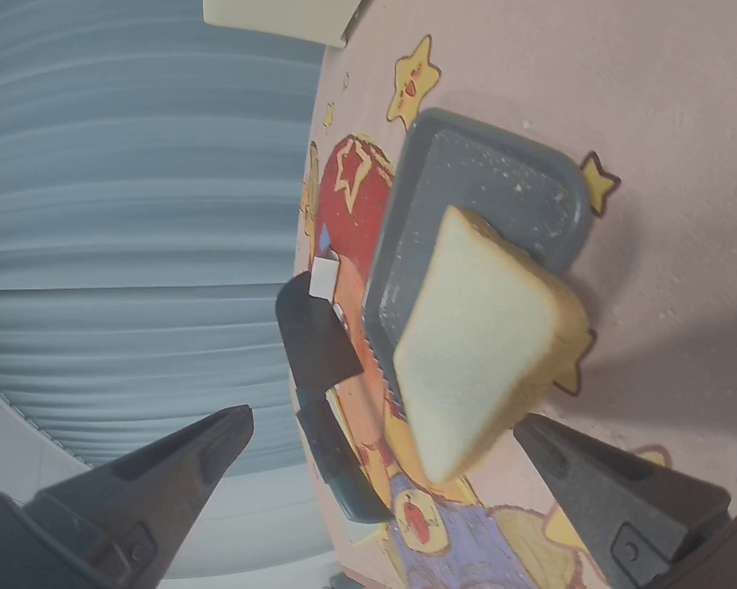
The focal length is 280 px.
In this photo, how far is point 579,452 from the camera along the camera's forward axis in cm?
5.9

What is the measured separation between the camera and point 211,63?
0.58 m

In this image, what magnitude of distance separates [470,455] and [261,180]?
0.99 metres

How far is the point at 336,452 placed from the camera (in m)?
0.19

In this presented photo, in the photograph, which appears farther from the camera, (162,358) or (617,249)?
(162,358)

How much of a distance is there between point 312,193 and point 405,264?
0.30 metres

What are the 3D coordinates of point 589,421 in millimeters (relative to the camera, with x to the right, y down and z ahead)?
(73, 44, 73)

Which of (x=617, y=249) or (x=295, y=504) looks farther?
(x=295, y=504)

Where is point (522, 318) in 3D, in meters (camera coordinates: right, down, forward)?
(0.038, 0.006, 0.064)

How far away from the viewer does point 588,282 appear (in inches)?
2.85

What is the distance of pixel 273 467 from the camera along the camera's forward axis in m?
2.97

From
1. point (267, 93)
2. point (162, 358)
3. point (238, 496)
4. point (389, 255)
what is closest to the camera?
point (389, 255)

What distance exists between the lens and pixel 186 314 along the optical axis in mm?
1120

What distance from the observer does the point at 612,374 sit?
66 mm

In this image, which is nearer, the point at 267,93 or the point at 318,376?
the point at 318,376

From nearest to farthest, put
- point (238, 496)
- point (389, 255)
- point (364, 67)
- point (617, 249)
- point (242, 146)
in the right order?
point (617, 249) → point (389, 255) → point (364, 67) → point (242, 146) → point (238, 496)

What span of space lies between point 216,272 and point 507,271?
3.830 ft

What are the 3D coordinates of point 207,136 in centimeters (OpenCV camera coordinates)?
(-50.1, -47.6, 71.6)

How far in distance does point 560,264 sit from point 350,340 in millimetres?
227

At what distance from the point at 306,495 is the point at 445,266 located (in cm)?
392.2

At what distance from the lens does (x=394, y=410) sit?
20.4 centimetres

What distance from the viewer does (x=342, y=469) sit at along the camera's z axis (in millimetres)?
180

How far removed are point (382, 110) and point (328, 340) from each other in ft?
0.69
